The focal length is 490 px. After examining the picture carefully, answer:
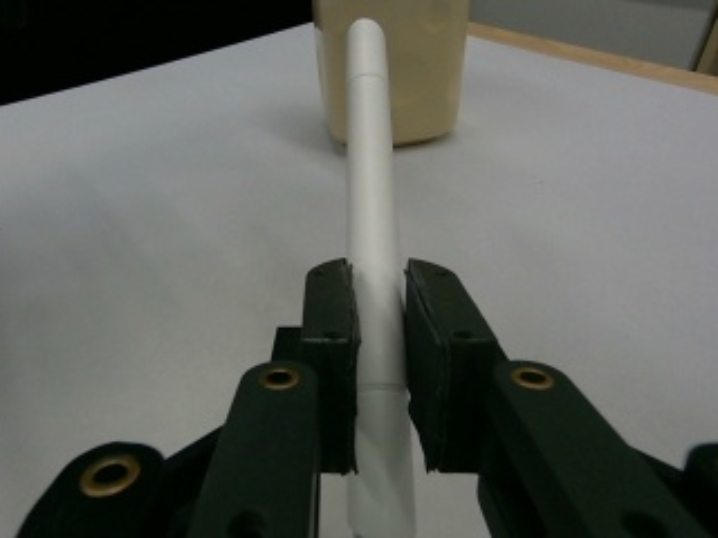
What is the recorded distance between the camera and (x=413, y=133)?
11.85 inches

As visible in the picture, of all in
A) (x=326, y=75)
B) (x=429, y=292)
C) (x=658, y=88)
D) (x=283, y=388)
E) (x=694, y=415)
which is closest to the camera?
(x=283, y=388)

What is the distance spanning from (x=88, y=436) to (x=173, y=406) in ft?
0.10

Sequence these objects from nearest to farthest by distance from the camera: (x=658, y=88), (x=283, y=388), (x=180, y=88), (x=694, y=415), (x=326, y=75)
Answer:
1. (x=283, y=388)
2. (x=694, y=415)
3. (x=326, y=75)
4. (x=658, y=88)
5. (x=180, y=88)

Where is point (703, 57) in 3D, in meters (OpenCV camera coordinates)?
(0.832, -0.514, 1.213)

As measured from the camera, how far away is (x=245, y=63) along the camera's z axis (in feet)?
1.51

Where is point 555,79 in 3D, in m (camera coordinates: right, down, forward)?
(0.152, -0.148, 0.385)

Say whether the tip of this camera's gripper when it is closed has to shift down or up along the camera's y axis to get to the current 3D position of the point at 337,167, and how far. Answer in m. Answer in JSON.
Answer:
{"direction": "up", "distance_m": 0.069}

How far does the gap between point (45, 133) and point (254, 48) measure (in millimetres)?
225

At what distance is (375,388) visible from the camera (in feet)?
0.27

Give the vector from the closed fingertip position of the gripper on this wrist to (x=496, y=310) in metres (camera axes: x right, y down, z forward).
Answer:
(0.053, 0.011, 0.091)

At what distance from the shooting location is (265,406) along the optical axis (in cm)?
5.9

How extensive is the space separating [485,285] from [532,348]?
0.04 meters

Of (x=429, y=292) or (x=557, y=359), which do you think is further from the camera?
(x=557, y=359)

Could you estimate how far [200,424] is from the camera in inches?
6.65

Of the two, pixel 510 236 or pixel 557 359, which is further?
pixel 510 236

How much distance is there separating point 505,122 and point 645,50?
123.5 centimetres

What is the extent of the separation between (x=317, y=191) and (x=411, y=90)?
7.9 cm

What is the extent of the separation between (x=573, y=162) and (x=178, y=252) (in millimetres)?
228

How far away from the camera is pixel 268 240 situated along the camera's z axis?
0.813ft

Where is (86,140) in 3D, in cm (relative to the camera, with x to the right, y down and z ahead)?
(-20.3, -9.6, 35.1)

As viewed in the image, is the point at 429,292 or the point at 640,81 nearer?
the point at 429,292

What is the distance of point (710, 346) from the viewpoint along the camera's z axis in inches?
7.29

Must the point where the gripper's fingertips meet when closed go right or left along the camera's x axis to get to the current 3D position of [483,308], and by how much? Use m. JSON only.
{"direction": "right", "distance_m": 0.048}

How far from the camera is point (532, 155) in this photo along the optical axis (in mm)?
299

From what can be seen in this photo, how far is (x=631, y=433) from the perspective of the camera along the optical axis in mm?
161

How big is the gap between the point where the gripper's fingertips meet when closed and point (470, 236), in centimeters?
14.1
